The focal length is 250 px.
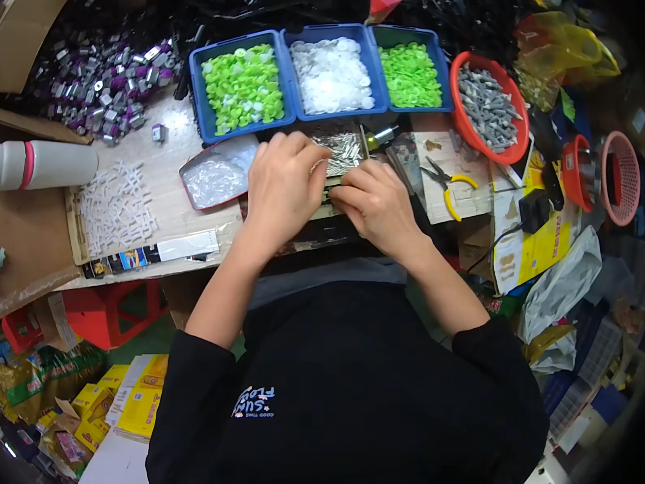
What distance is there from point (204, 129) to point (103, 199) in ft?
0.749

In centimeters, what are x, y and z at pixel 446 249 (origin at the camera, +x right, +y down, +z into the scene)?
(62.0, 4.0, 112.8)

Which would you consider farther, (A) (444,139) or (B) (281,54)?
(A) (444,139)

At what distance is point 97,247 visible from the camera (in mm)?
301

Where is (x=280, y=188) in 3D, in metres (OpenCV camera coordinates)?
(-0.039, -0.050, 0.225)

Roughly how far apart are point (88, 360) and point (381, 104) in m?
1.880

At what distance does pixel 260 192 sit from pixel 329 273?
248mm

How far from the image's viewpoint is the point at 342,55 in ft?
0.877

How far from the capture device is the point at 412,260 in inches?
10.85

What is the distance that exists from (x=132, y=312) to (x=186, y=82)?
820 millimetres

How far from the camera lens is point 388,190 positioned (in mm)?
252

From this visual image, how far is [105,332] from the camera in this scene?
1.841ft

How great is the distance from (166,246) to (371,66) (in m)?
0.396

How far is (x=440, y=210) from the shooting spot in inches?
14.69

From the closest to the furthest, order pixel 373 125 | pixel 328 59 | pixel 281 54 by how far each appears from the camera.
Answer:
pixel 281 54 < pixel 328 59 < pixel 373 125

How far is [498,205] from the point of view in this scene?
0.382 metres

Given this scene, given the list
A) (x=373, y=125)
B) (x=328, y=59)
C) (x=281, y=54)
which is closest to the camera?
(x=281, y=54)

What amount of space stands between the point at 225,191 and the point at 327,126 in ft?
0.552

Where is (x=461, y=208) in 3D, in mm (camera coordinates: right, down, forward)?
(248, -58, 387)

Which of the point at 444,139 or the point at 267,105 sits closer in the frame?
the point at 267,105

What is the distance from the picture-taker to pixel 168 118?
28.5 cm

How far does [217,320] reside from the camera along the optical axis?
25.4 cm
